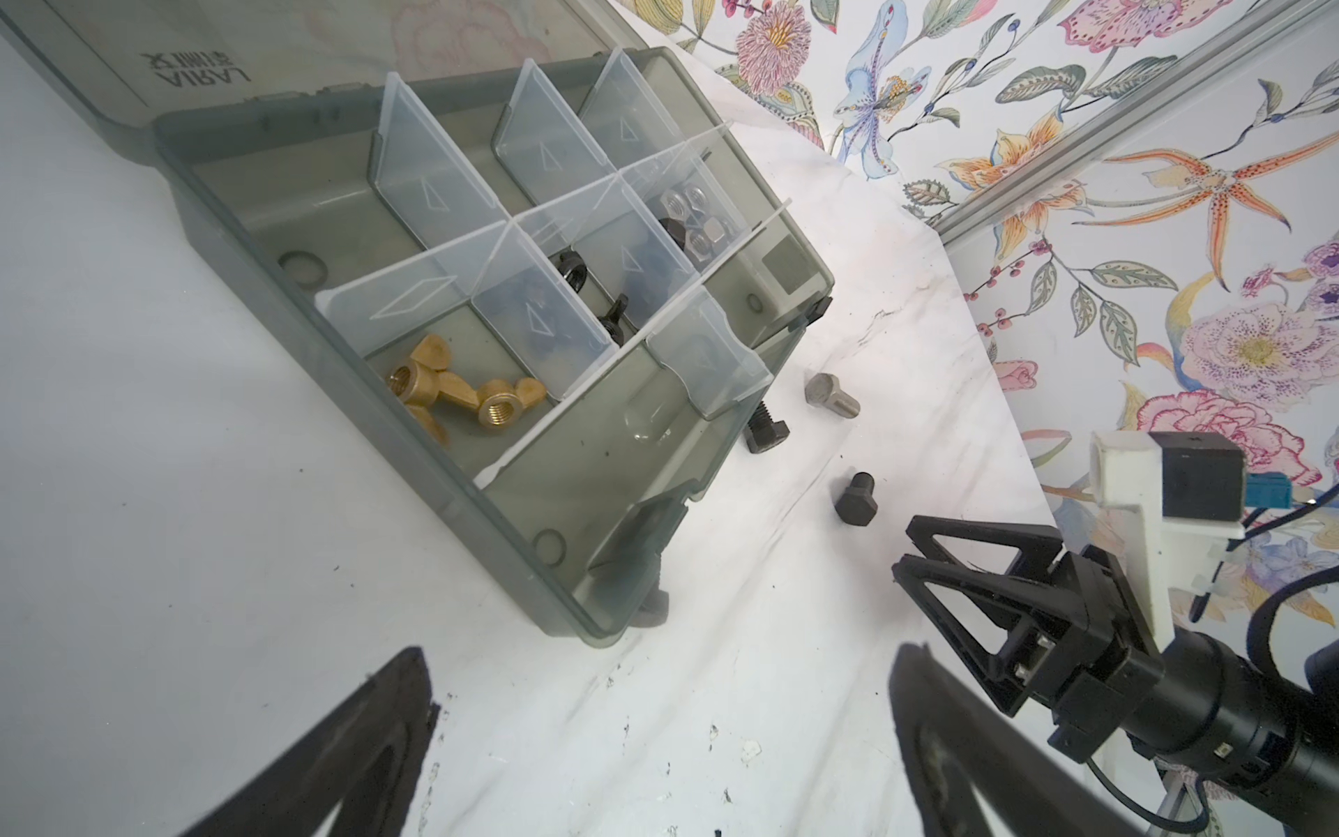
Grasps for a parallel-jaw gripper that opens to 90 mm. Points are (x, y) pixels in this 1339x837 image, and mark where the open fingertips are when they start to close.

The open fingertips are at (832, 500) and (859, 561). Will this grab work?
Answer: No

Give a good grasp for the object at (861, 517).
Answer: [[829, 486], [866, 529]]

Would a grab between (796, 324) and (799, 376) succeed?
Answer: No

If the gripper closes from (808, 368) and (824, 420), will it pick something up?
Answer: Yes

